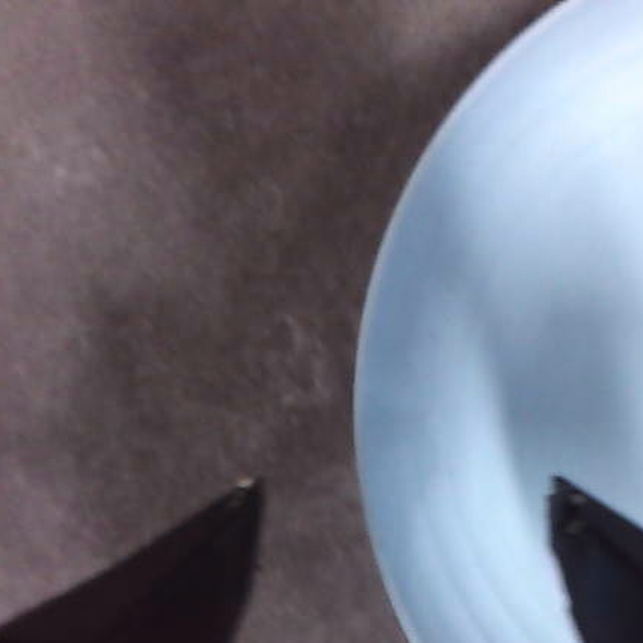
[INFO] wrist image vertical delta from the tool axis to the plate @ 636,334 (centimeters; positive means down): -2
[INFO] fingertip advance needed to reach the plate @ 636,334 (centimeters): 4
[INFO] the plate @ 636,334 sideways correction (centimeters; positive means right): +5
